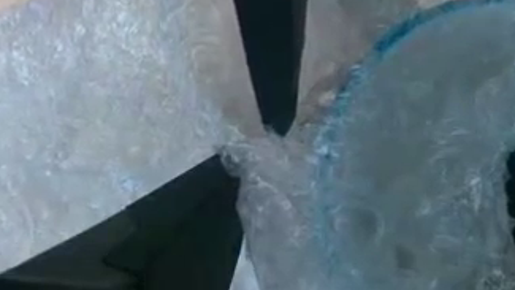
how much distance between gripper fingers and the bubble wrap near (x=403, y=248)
1.9 centimetres

